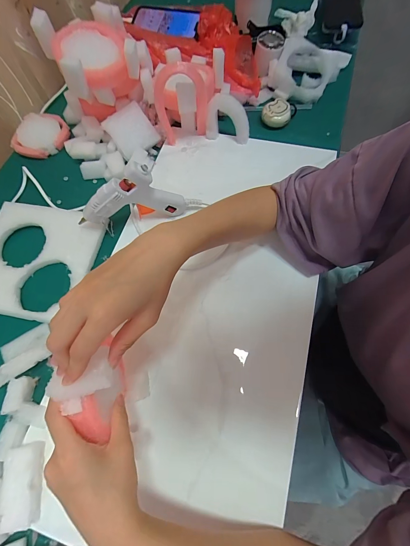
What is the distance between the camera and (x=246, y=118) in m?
0.454

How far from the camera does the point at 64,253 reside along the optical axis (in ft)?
1.333

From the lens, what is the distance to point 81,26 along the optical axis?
39.2 cm

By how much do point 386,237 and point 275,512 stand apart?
0.315 metres

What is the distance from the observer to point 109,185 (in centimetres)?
34.8

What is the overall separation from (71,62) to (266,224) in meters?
0.340

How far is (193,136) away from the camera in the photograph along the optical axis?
48.3cm

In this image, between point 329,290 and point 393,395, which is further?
point 329,290

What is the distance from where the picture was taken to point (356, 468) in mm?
421

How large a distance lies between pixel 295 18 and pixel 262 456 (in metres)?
0.814

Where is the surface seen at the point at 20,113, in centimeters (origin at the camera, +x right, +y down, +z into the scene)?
(-42.6, -36.9, 61.7)

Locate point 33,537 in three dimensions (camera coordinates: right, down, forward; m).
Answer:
(-0.179, 0.277, 0.280)

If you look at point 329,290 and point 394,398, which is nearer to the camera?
point 394,398

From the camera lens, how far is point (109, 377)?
0.714 ft

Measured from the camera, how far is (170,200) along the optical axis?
0.393 metres

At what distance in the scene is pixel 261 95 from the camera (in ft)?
1.719

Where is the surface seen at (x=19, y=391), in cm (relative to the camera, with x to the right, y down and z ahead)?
(-22.1, 14.1, 31.8)

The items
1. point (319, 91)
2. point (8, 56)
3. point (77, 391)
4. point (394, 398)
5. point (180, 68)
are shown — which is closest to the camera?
point (77, 391)

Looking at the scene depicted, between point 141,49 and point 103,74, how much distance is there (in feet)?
0.243

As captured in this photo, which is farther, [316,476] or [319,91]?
[319,91]

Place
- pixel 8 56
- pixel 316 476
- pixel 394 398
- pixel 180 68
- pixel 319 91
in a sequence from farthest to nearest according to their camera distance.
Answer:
pixel 8 56 > pixel 319 91 > pixel 316 476 > pixel 180 68 > pixel 394 398

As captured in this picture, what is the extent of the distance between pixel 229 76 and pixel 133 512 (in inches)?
23.96

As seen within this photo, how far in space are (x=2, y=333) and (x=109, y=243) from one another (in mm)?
282
